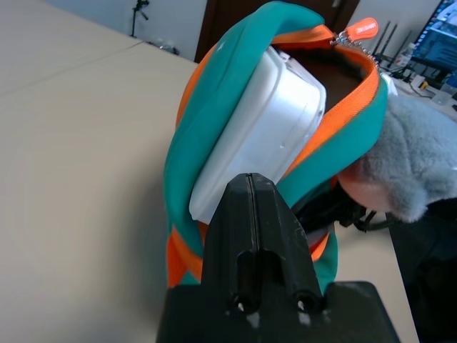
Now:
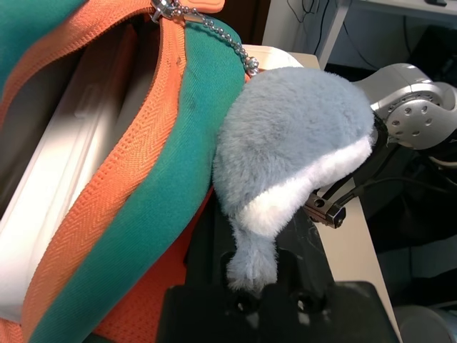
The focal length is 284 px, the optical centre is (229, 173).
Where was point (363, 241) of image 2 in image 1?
[391, 274]
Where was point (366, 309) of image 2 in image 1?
on the gripper
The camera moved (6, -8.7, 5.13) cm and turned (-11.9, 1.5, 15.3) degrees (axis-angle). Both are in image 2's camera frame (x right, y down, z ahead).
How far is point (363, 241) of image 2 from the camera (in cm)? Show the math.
Match in image 1: (391, 274)
Lens distortion: small
Corrected for the turn = (391, 274) rotated by (11.9, -1.5, -15.3) degrees = (388, 169)
Parallax in y = 169 - 241 = -72 px
Pixels from centre = 169 - 173 = -4 px
Depth = (focal length * move down - pixels from centre * move ahead) / parallax = (284 * (-8.7) - (-4) * 5.13) / (-72) = (-2470.8 - (-20.52)) / (-72) = -2450.28 / (-72) = 34.0 cm
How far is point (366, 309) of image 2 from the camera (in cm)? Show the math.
Match in image 1: it moves with the camera, so can't triangulate
Depth ~ 6.1 cm
